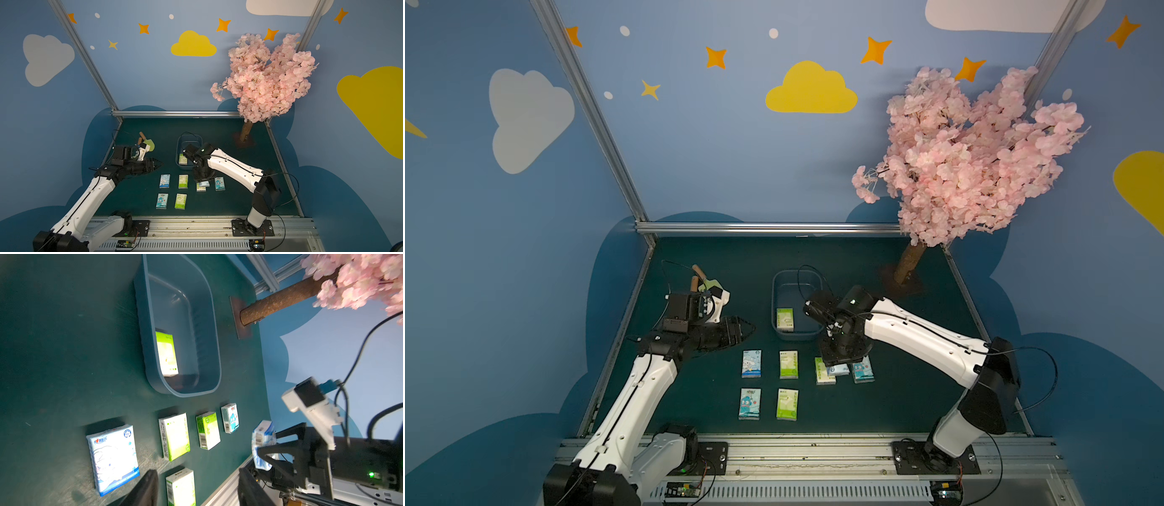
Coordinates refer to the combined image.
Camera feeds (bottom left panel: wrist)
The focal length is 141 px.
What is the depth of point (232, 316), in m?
0.502
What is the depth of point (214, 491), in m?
0.364
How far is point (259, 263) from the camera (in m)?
0.513
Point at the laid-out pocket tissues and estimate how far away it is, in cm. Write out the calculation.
Pixel: (112, 457)
Opposite edges: (109, 429), (119, 486)
Apparent span = √((119 - 109)² + (486 - 429)²) = 58 px
Actual span ≈ 7.3 cm
Distance = focal length × actual span / apparent span = 141 × 7.3 / 58 = 17.7 cm
